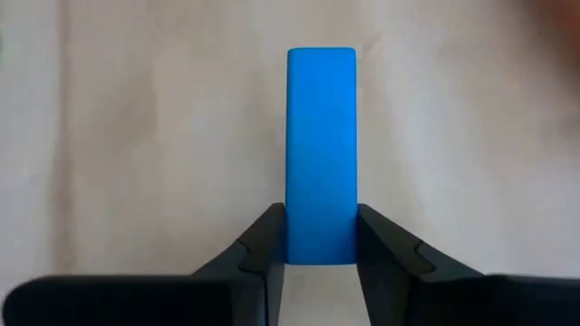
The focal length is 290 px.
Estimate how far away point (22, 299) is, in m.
0.036
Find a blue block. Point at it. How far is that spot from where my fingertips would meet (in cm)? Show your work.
Where the fingertips would meet: at (321, 214), depth ≈ 10.9 cm
Blue block: at (321, 105), depth ≈ 9.9 cm
Ahead = object depth - fingertip depth = 9.9 - 10.9 = -1.0 cm
Right of the fingertips ≈ -0.1 cm
Down from the fingertips ≈ -3.8 cm
Total distance = √(ahead² + right² + down²) = √((-1.0)² + (-0.1)² + (-3.8)²) = 3.9 cm
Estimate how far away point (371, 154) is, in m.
0.176
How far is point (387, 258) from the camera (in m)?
0.071
